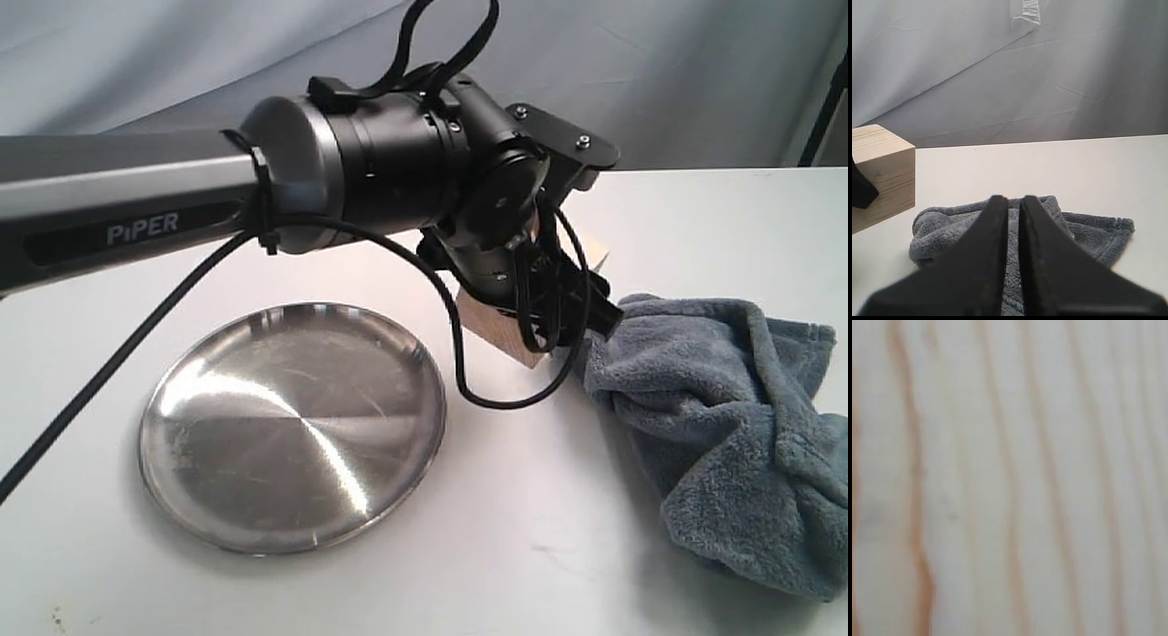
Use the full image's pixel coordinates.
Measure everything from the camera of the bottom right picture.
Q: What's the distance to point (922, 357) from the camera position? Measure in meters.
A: 0.074
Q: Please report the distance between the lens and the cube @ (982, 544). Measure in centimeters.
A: 7.1
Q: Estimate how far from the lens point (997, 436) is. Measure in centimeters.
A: 7.3
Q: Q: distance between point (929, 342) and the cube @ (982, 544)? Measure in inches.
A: 0.9
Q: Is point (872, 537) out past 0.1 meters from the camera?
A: Nope
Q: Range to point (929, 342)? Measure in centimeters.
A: 7.5
